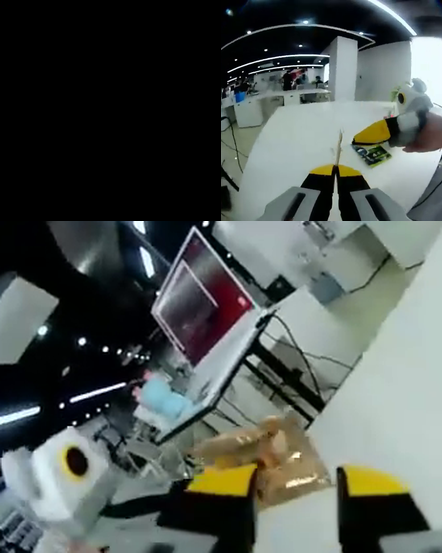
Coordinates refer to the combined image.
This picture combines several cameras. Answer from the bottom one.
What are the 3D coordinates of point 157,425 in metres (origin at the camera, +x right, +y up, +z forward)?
(-0.156, -0.094, 0.656)

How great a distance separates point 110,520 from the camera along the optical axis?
17.9 cm

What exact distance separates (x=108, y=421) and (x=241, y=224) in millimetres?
4466

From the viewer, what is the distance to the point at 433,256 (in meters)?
0.468

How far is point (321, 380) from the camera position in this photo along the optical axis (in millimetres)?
1974

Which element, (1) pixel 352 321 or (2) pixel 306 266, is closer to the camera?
(1) pixel 352 321

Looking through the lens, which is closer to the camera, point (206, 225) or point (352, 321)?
point (352, 321)

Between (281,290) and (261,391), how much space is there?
336.5cm

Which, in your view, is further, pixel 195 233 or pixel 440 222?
pixel 440 222

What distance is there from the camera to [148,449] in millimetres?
2990

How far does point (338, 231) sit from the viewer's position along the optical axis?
9.300 feet

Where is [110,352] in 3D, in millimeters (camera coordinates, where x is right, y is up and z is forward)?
(-2262, 596, 5236)

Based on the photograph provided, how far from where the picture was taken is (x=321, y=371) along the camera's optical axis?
6.435 feet

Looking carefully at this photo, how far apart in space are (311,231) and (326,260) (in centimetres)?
65.3

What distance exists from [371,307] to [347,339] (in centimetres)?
82.8

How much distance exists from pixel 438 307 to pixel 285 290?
460.7cm

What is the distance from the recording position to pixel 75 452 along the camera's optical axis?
0.613ft

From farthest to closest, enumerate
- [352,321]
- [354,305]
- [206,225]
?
[206,225], [354,305], [352,321]

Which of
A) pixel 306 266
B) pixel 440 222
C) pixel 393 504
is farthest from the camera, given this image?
pixel 306 266

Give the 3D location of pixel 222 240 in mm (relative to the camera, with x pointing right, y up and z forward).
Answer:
(-89, 2731, 4726)

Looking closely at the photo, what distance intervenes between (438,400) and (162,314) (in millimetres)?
725

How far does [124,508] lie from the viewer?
0.622 ft

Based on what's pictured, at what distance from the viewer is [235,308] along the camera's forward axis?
57.9cm
